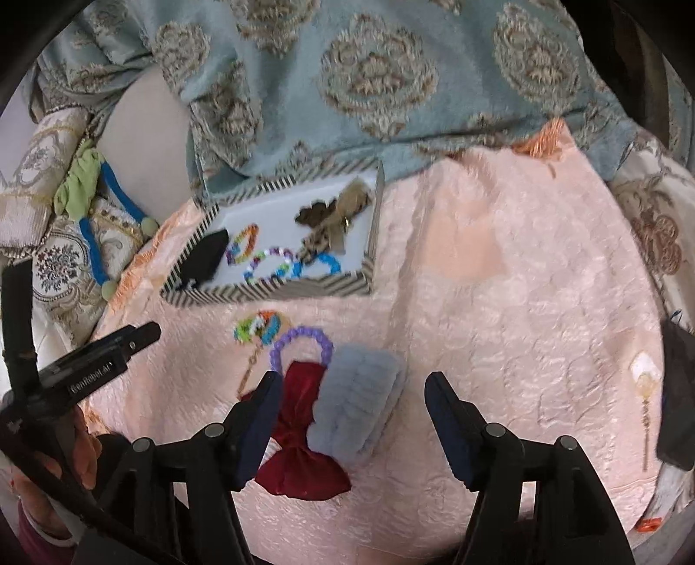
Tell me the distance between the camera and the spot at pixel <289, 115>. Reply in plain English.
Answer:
From the viewpoint of this photo, the spot at pixel <289, 115> is 0.399 metres away.
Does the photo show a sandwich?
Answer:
no
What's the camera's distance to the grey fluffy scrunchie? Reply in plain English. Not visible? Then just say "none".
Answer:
The grey fluffy scrunchie is at a depth of 0.161 metres.
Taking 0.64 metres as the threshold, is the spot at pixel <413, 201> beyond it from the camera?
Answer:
no
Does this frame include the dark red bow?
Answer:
yes
